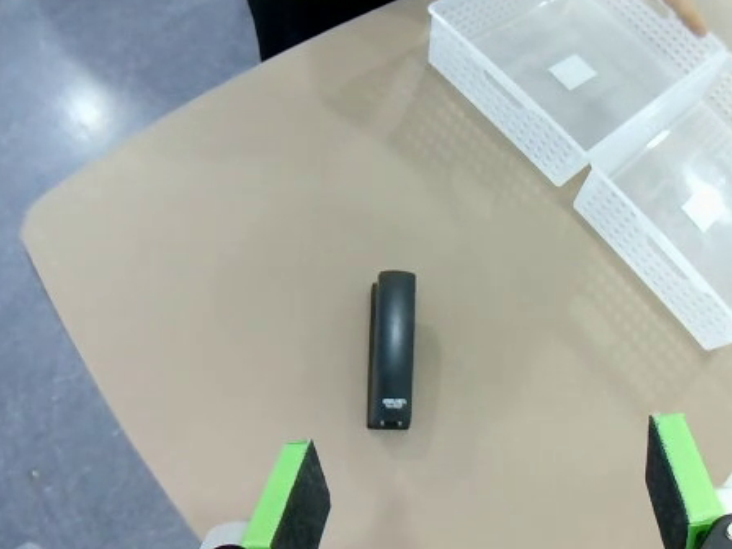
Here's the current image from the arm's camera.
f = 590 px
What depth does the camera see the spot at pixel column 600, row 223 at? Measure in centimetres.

Maybe 51.8 centimetres.

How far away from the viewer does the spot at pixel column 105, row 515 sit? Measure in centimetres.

I'd estimate 120.3 centimetres.

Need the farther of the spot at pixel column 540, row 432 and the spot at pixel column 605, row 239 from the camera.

Looks like the spot at pixel column 605, row 239.

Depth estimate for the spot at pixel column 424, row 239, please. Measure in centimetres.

It's about 51.4 centimetres away.

